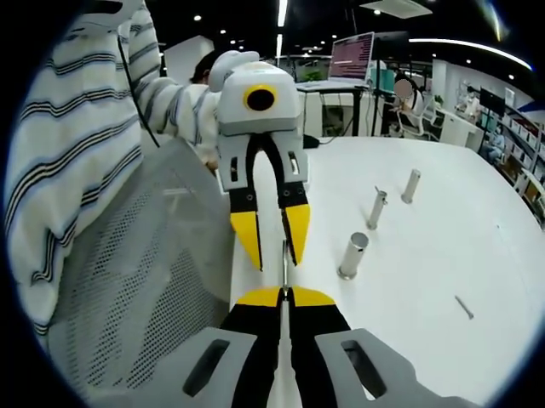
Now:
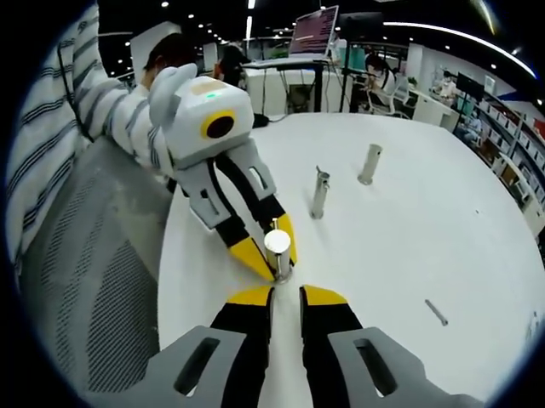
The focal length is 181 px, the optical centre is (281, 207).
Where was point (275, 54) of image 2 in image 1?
[308, 74]
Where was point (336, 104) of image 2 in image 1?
[371, 127]
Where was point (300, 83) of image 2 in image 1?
[337, 104]
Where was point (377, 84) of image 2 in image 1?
[407, 105]
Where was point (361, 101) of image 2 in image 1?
[391, 122]
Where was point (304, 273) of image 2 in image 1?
[365, 273]
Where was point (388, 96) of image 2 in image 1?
[417, 117]
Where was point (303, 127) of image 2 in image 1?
[350, 151]
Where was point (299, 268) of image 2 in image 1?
[361, 268]
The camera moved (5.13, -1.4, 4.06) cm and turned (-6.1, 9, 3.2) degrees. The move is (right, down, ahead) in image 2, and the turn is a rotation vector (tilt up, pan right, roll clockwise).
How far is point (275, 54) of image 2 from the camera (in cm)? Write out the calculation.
Match in image 1: (308, 74)
Lens distortion: too large to triangulate
Depth by eye ≈ 224.1 cm
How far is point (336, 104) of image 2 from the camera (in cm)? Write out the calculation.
Match in image 1: (371, 127)
Lens distortion: too large to triangulate
Depth by eye ≈ 173.9 cm
